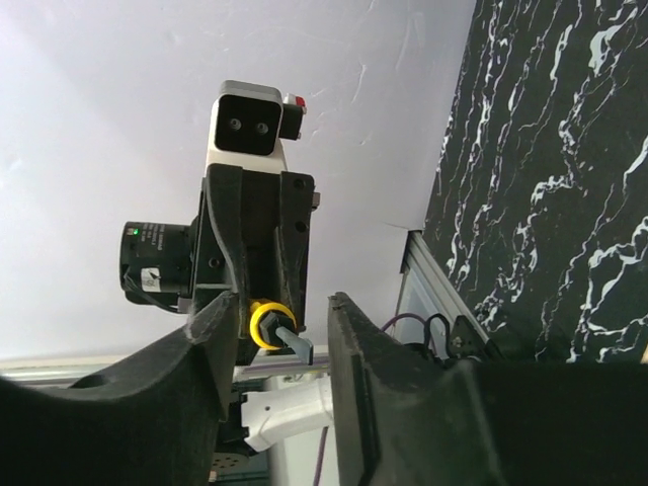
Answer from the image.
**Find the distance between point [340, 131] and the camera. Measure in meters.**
about 0.703 m

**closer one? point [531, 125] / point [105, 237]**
point [531, 125]

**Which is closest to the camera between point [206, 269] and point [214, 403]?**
point [214, 403]

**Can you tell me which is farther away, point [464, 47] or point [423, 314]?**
point [423, 314]

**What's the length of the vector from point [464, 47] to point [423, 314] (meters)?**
about 0.444 m

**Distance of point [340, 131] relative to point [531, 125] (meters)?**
about 0.289 m

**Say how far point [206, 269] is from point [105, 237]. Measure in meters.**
about 0.563 m

